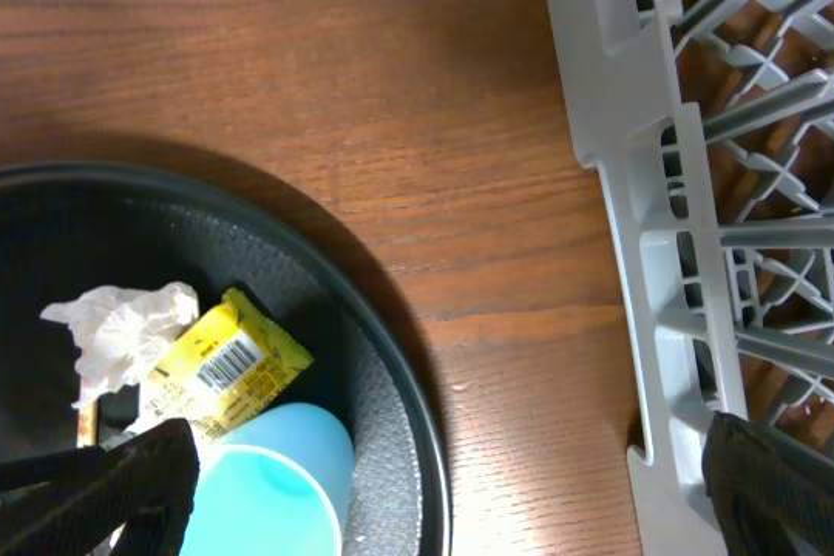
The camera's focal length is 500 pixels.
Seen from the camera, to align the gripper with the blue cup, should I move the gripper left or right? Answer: left
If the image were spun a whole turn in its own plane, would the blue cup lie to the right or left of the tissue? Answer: right
